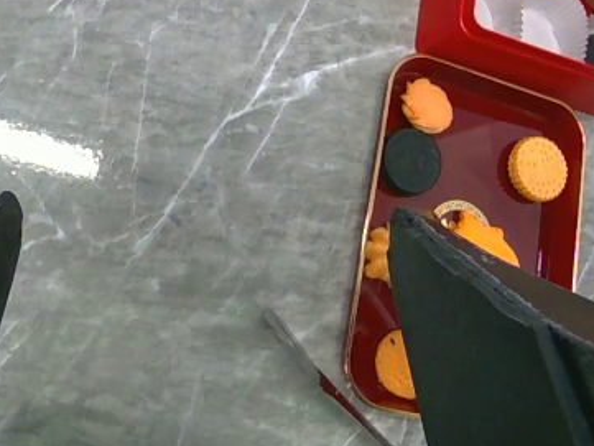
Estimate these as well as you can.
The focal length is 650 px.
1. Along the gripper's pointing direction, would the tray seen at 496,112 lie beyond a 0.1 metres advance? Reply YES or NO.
YES
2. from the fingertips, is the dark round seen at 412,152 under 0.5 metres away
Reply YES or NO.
YES
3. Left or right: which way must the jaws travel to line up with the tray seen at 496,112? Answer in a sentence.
The tray seen at 496,112 is positioned to the gripper's right.
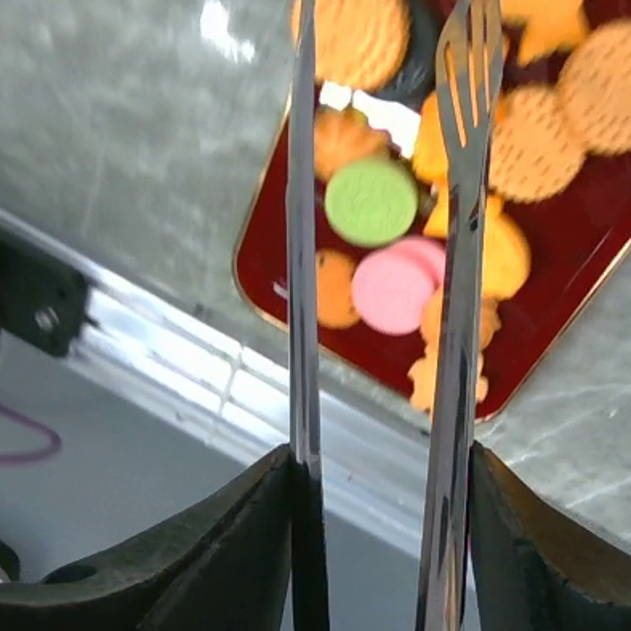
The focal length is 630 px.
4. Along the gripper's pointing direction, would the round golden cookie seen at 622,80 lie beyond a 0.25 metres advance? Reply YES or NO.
NO
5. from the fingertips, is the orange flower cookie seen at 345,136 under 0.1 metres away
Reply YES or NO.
NO
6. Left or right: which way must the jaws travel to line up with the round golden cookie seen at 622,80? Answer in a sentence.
The round golden cookie seen at 622,80 is positioned to the gripper's right.
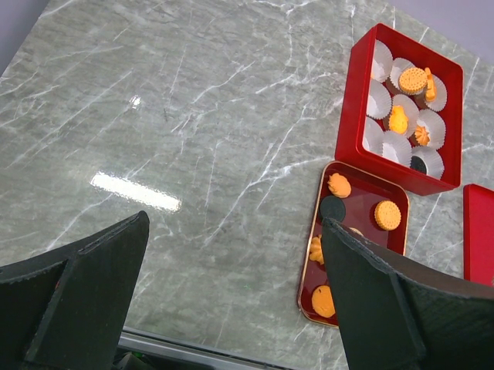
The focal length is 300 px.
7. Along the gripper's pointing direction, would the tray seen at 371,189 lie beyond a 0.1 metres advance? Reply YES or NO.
YES
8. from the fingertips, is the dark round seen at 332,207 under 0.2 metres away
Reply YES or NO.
NO
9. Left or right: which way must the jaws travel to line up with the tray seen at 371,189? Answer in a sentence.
The tray seen at 371,189 is positioned to the gripper's right.
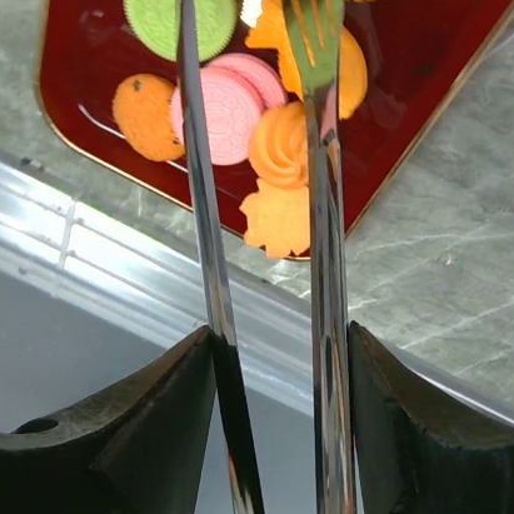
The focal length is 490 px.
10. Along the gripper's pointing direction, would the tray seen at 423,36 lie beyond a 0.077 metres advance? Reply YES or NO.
YES
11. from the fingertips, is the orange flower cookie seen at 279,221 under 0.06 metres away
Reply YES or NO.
NO
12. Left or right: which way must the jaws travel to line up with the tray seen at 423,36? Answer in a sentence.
The tray seen at 423,36 is positioned to the gripper's right.
